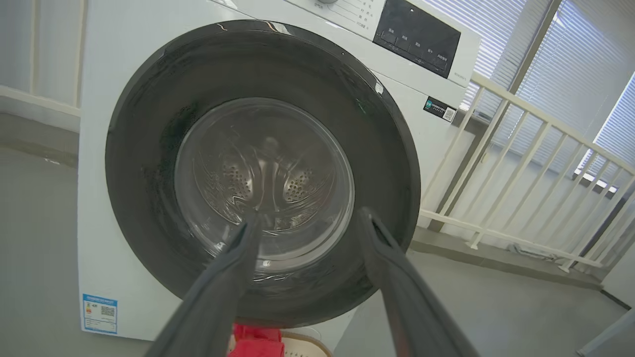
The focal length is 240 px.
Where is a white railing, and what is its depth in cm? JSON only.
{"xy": [572, 199], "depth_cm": 150.5}
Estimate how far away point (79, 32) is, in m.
0.867
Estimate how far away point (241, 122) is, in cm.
38.0
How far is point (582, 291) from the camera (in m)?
1.541
